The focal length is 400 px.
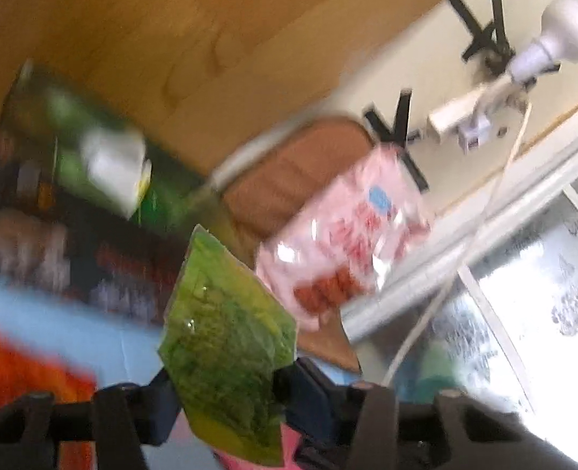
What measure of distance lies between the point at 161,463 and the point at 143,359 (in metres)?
0.075

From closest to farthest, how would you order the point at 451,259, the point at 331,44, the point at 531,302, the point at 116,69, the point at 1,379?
1. the point at 1,379
2. the point at 116,69
3. the point at 331,44
4. the point at 531,302
5. the point at 451,259

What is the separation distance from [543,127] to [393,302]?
0.455 m

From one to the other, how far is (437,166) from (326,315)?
28.9 cm

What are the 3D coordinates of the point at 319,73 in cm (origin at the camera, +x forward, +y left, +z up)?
(36.1, -3.2, 15.4)

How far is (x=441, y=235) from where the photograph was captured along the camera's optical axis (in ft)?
2.286

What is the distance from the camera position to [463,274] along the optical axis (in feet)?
2.274

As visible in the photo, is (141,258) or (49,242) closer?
(49,242)

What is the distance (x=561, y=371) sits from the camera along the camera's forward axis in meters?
0.536

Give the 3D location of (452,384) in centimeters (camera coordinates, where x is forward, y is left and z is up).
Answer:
(63.7, -30.0, -25.7)

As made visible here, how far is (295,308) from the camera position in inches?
19.16

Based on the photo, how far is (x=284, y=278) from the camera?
45.8cm

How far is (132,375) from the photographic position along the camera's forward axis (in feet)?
0.757

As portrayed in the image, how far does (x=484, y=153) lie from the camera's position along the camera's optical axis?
0.613 meters

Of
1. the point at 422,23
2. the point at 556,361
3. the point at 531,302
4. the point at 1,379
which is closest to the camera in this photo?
the point at 1,379

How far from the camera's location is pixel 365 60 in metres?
0.366

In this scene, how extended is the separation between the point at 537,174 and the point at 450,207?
0.194 meters

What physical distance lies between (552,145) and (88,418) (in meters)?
0.803

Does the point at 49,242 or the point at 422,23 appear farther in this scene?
the point at 422,23

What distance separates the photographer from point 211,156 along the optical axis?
41.0 centimetres

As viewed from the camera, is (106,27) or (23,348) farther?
(106,27)

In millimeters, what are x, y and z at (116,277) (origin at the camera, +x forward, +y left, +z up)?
(227, 105, -25)

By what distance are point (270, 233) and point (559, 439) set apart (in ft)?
1.929
